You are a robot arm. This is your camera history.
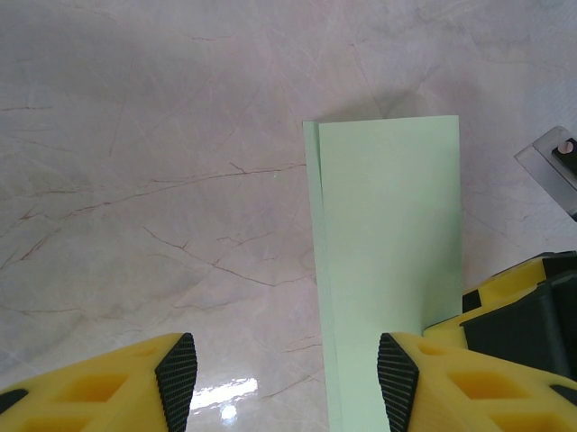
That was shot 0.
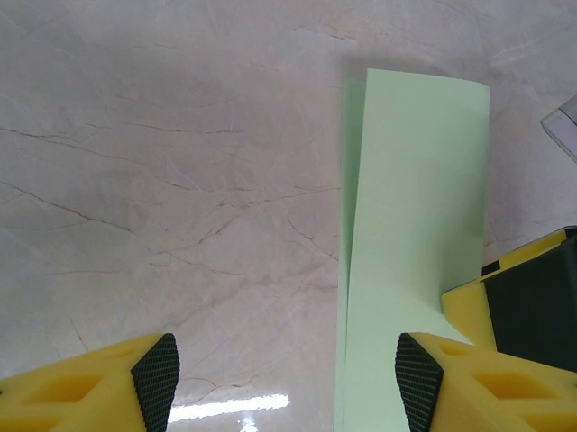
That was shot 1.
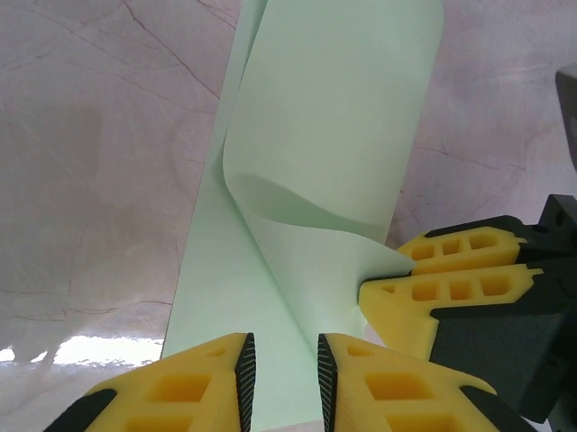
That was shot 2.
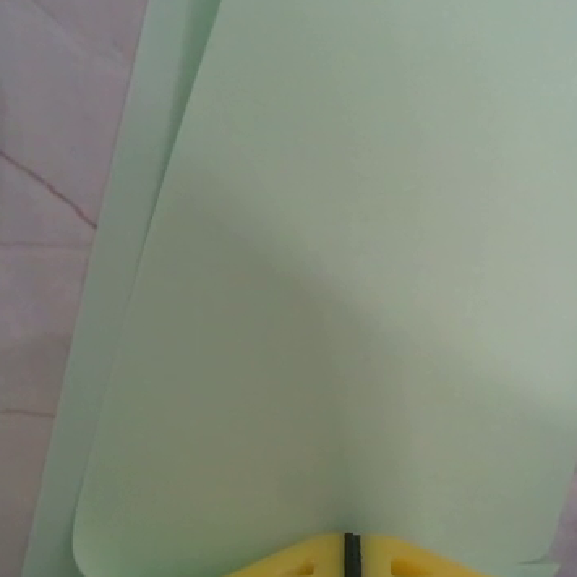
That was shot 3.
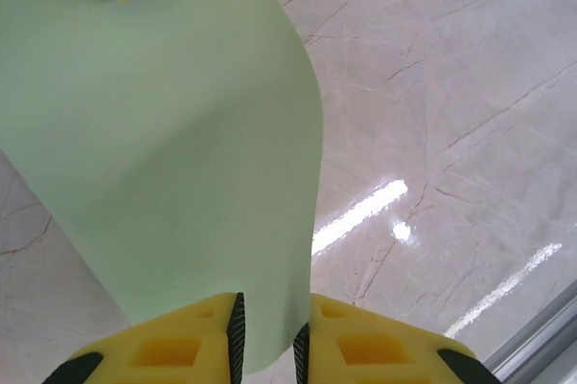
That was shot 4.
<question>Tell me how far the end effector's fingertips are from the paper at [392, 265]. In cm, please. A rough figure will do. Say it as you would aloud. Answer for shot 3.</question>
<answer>Four centimetres.</answer>
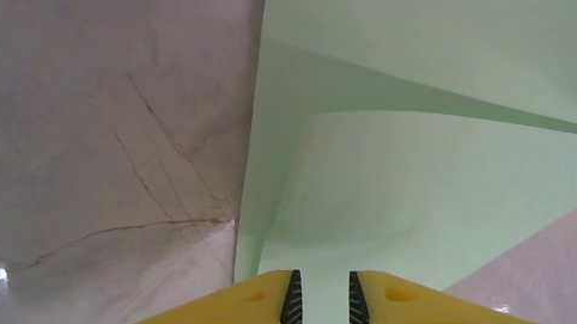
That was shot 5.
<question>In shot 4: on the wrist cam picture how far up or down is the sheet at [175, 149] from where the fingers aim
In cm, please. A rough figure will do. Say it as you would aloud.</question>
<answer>Two centimetres up.</answer>
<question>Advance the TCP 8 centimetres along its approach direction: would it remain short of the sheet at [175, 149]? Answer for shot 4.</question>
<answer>No.</answer>
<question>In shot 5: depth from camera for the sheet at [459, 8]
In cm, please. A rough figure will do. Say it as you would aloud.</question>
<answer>Twelve centimetres.</answer>
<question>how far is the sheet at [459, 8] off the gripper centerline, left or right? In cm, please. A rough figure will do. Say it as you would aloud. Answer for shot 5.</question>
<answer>Four centimetres right.</answer>
